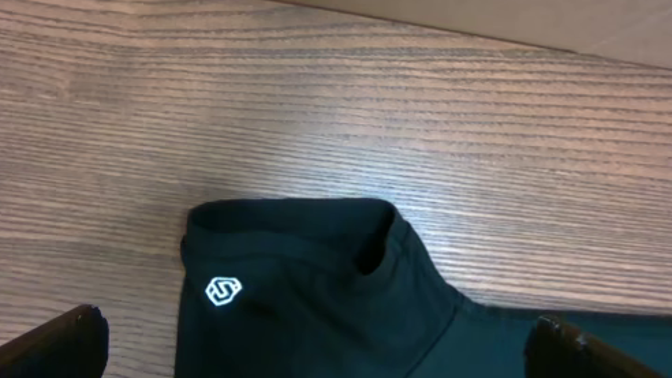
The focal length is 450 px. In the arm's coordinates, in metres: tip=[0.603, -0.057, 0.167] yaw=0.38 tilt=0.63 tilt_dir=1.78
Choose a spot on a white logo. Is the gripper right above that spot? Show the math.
White logo: at (223, 288)
Going straight down, the gripper lands at: (282, 277)
Gap right in the picture ≈ -0.033 m
Gap up in the picture ≈ -0.006 m
Picture right, in the arm's axes = (cos(yaw), sin(yaw)) = (cos(0.38), sin(0.38)) = (0.929, 0.371)
Picture up, in the arm's axes = (-sin(yaw), cos(yaw)) = (-0.371, 0.929)
Move = gap right × picture right + gap up × picture up = -0.033 × (0.929, 0.371) + (-0.006) × (-0.371, 0.929) = (-0.028, -0.018) m
Goal = tip + move = (0.603, -0.057) + (-0.028, -0.018) = (0.575, -0.075) m
Distance to move = √((-0.028)² + (-0.018)²) = 0.033 m
Lined up (within 0.02 m)? 0.033 ≥ 0.02, so no
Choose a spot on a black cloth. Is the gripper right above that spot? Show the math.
Black cloth: at (347, 337)
Going straight down, the gripper lands at: (282, 277)
Gap right in the picture ≈ 0.037 m
Gap up in the picture ≈ -0.033 m
Picture right, in the arm's axes = (cos(yaw), sin(yaw)) = (cos(0.38), sin(0.38)) = (0.929, 0.371)
Picture up, in the arm's axes = (-sin(yaw), cos(yaw)) = (-0.371, 0.929)
Move = gap right × picture right + gap up × picture up = 0.037 × (0.929, 0.371) + (-0.033) × (-0.371, 0.929) = (0.047, -0.017) m
Goal = tip + move = (0.603, -0.057) + (0.047, -0.017) = (0.650, -0.074) m
Distance to move = √(0.047² + (-0.017)²) = 0.050 m
Lined up (within 0.02 m)? 0.050 ≥ 0.02, so no
